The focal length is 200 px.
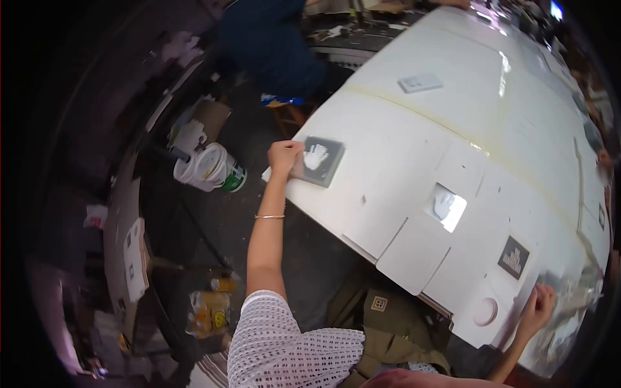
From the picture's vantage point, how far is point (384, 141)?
473mm

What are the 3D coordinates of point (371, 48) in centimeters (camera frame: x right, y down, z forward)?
(23.1, -76.8, 74.3)

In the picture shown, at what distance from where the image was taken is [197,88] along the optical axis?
5.232ft

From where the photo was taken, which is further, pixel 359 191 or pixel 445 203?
pixel 359 191

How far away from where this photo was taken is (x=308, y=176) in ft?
1.627

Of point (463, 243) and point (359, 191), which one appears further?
point (359, 191)

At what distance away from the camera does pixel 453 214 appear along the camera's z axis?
1.154 ft

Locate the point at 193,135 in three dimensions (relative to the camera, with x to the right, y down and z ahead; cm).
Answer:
(-141.4, -74.5, 172.4)

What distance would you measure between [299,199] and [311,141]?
15.6 centimetres

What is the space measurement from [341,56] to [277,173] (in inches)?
33.92

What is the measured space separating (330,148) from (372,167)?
0.114 metres

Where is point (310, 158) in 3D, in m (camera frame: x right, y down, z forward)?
(-0.036, -0.116, 0.494)

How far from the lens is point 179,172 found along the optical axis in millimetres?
1368

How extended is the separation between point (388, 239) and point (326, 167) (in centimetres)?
22.1

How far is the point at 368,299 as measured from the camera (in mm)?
442

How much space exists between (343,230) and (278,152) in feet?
0.780

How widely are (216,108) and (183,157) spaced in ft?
2.855

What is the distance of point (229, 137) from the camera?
6.027 feet

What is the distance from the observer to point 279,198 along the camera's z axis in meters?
0.434

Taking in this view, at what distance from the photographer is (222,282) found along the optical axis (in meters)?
1.265
